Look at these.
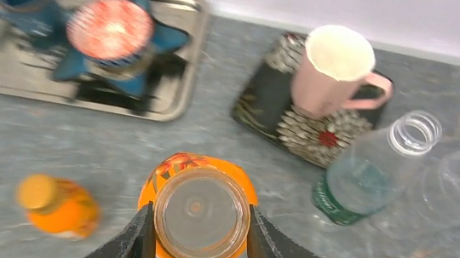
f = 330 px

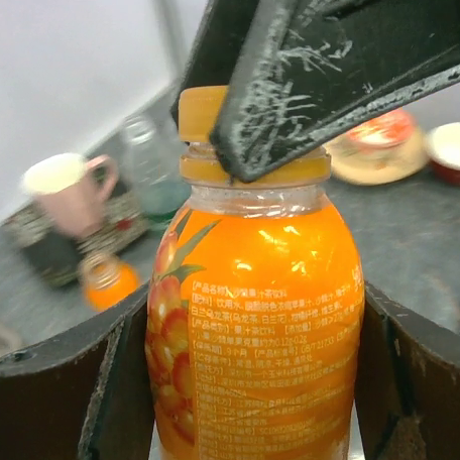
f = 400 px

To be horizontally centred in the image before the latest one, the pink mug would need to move left.
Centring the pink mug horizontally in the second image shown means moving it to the right.
